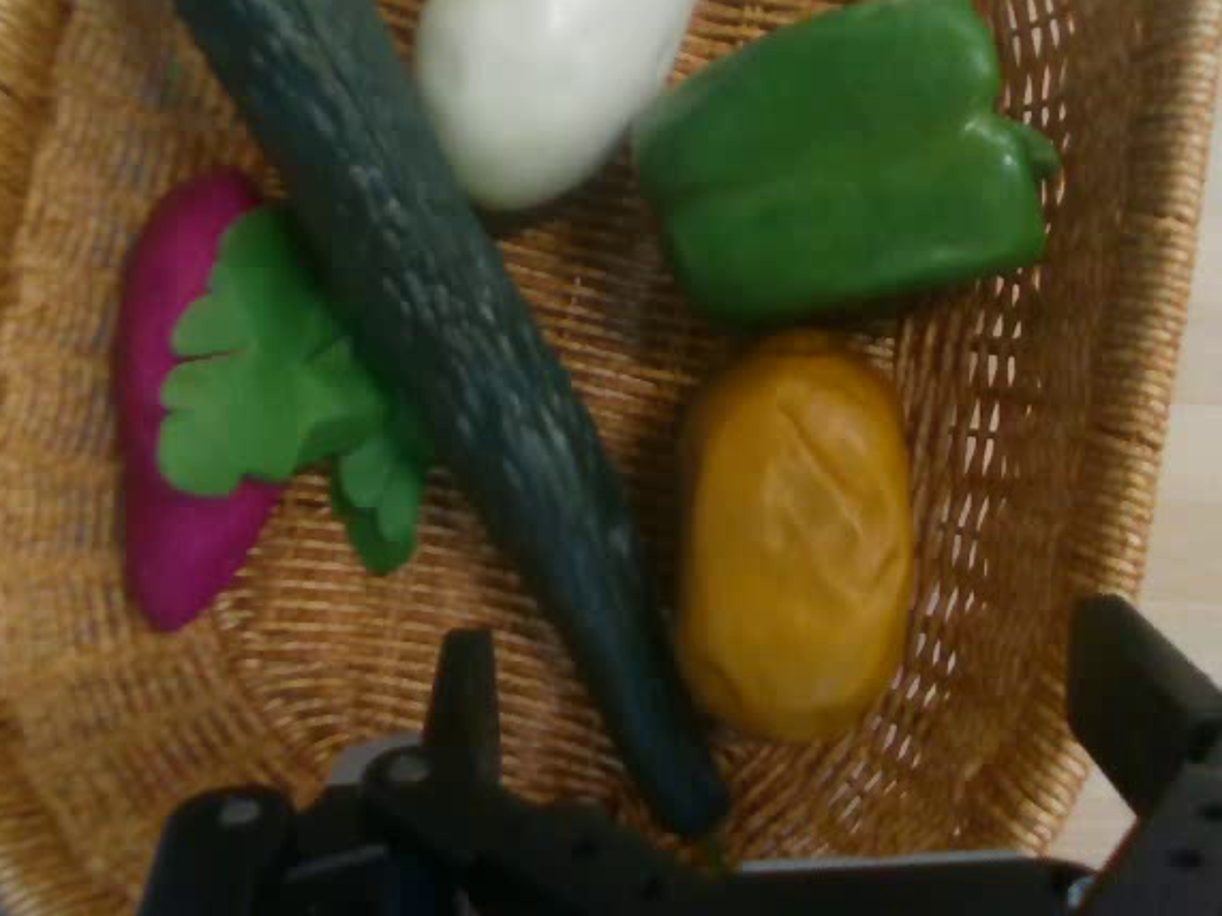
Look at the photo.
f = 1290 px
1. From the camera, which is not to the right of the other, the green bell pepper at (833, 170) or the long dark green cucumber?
The long dark green cucumber.
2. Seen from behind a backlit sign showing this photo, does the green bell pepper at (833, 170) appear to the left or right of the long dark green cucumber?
Left.
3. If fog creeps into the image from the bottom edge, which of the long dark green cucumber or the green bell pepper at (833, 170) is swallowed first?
The green bell pepper.
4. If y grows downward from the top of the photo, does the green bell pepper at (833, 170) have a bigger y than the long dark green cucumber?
Yes.
